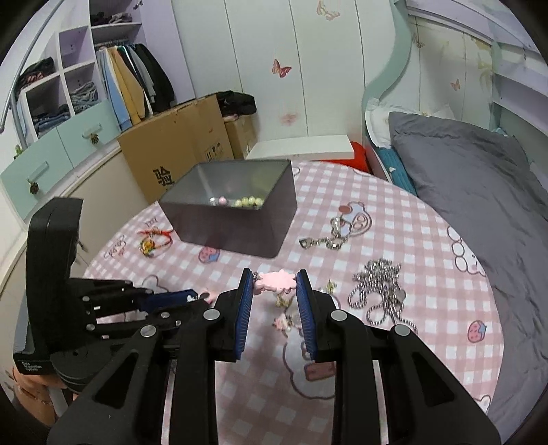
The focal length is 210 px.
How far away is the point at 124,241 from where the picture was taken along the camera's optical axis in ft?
0.96

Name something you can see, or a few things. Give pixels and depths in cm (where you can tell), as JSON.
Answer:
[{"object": "flat pink cloud-shaped charm", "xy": [276, 281], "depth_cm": 12.3}, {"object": "silver chain", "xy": [389, 278]}, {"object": "keychain", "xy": [328, 239], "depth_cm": 22.5}]

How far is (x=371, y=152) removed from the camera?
3.535 feet

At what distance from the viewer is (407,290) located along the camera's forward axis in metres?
0.16

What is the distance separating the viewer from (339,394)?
4.4cm

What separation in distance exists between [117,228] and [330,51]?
5.044 ft

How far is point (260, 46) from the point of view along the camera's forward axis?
0.97m

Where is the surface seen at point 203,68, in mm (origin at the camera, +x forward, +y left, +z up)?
(1090, 472, 1043)

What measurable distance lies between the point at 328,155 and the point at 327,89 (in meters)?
0.47

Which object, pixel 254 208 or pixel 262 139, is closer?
pixel 254 208

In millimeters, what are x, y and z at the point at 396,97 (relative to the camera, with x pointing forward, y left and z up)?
(1010, -783, 803)

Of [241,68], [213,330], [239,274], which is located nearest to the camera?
[213,330]

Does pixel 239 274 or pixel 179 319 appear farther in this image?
pixel 239 274

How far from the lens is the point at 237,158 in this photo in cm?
120.0

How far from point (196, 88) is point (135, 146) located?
728mm

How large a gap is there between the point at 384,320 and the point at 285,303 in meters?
0.09

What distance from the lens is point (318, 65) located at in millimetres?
1010

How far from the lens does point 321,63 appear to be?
992 mm
